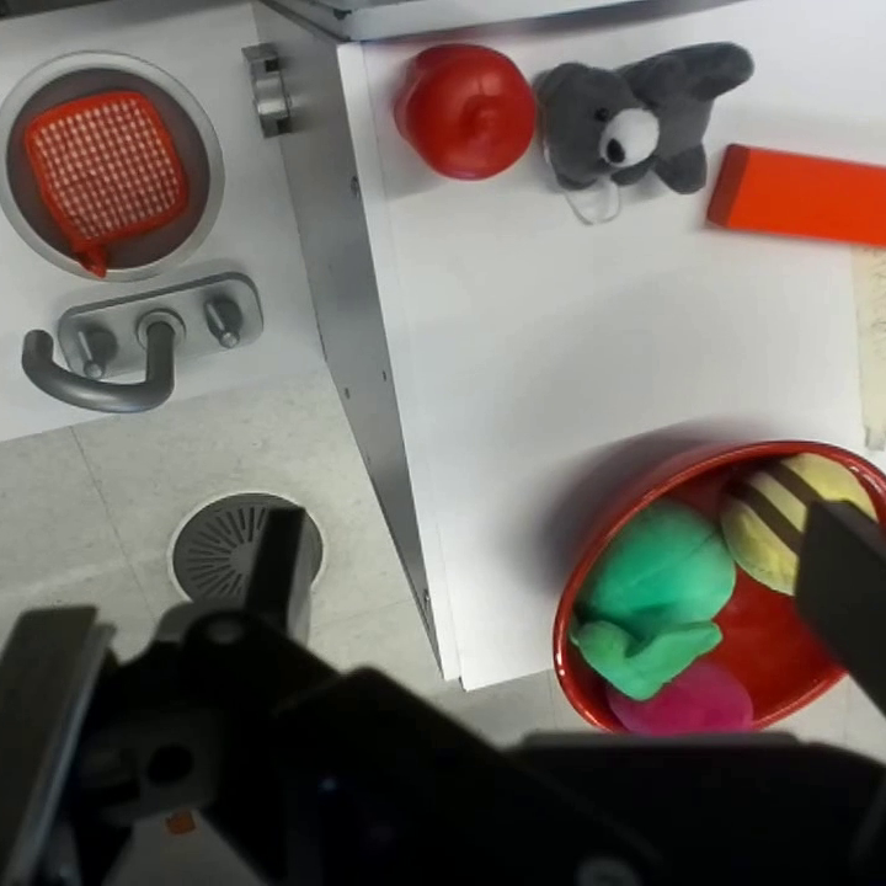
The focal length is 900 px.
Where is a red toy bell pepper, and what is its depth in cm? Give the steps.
Location: (468, 110)
Edges: (419, 56), (513, 163)
Apparent size = √((513 - 419)² + (163 - 56)²) = 142 px
Actual size ≈ 4.5 cm
Distance from the camera = focal length × actual size / apparent size = 900 × 4.5 / 142 = 28.5 cm
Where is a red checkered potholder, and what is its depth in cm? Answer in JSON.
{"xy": [107, 171], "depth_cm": 68.5}
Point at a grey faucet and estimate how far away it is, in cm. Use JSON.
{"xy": [118, 396], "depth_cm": 57.0}
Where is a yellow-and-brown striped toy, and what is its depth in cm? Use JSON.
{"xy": [773, 512], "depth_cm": 32.9}
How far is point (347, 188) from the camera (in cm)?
34.8
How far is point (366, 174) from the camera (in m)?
0.314
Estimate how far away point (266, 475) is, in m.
1.320
